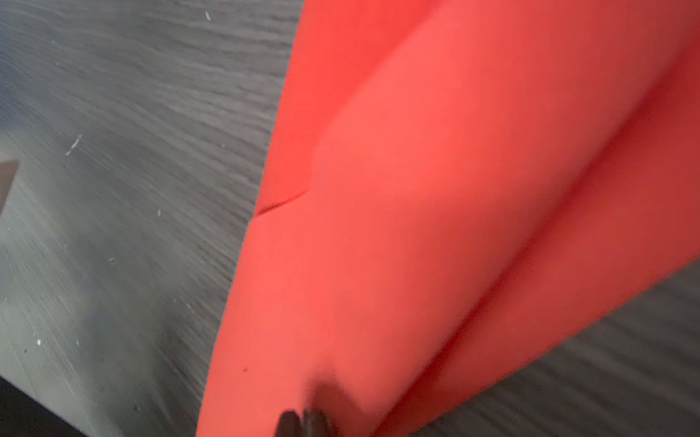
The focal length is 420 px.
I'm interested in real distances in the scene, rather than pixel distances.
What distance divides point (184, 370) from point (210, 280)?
0.106 ft

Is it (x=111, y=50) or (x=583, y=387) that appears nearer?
(x=583, y=387)

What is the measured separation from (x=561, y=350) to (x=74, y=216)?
0.197m

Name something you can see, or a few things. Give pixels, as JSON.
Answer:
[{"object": "wings", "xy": [547, 121]}]

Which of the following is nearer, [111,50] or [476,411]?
[476,411]

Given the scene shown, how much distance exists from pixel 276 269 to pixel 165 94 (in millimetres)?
71

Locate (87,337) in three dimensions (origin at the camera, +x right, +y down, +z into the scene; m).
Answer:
(-0.116, 0.049, 0.180)

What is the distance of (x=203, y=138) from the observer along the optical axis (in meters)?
0.120

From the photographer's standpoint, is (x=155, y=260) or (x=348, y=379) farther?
(x=155, y=260)

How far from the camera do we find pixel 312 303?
0.312 feet

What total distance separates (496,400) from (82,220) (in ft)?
0.584

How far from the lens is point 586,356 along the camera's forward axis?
6.7 centimetres

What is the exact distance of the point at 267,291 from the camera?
0.340ft

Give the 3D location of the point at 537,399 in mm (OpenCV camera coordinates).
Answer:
(29, 26, 71)

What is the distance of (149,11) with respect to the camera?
134 millimetres

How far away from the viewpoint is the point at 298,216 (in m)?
0.097

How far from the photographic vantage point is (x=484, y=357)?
7.5 centimetres

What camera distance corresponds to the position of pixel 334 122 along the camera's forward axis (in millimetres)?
86
